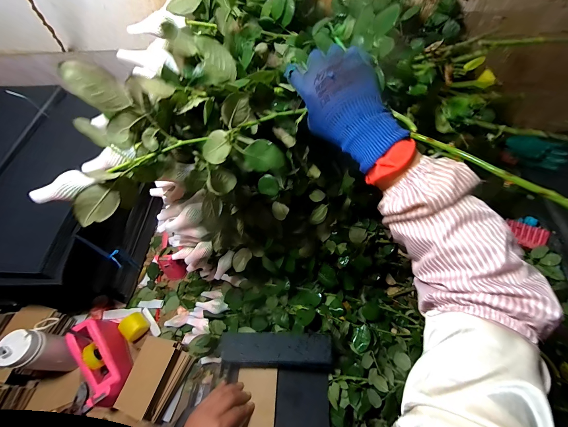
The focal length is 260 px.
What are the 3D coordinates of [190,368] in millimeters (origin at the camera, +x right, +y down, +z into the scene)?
(-237, 394, 662)

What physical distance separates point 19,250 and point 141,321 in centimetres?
32.1

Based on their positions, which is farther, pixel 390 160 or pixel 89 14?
pixel 89 14

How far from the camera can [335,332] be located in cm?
54.5

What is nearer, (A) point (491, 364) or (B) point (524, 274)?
(A) point (491, 364)

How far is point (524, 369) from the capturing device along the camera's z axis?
0.213 metres

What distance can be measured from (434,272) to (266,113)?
0.927 feet

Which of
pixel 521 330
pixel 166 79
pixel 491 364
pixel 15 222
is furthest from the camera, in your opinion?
pixel 15 222

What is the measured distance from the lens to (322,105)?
0.318 meters

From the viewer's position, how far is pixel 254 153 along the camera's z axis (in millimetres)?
287

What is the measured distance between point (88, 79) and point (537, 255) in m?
1.093

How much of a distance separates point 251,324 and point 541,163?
103.4 centimetres

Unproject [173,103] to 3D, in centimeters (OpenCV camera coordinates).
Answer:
(-14.5, -14.4, 34.2)

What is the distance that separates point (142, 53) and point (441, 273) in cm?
49.3

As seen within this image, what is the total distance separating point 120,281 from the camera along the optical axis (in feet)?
2.346

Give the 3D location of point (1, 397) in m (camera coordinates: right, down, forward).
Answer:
(-0.648, 0.422, 0.597)

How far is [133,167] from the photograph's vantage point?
0.317 metres

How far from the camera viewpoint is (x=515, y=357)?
0.219 meters

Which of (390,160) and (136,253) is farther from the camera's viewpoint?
(136,253)

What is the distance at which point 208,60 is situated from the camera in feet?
1.024

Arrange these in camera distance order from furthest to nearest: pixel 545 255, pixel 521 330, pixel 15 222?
pixel 545 255 → pixel 15 222 → pixel 521 330

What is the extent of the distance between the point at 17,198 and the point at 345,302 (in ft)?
2.709

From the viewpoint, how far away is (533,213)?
0.827 meters
